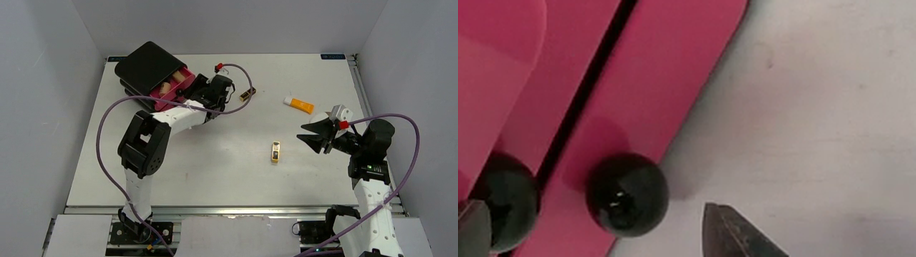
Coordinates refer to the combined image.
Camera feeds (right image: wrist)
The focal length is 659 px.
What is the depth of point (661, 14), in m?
0.206
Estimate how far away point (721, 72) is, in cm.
24.9
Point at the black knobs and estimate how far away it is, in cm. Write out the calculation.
Pixel: (625, 194)
Endpoints: (626, 154), (626, 237)
Span in the image = 237 − 154 = 83 px
Actual span ≈ 3.0 cm
Distance = focal length × actual span ÷ span in the image = 659 × 3.0 ÷ 83 = 23.8 cm
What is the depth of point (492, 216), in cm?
18.6
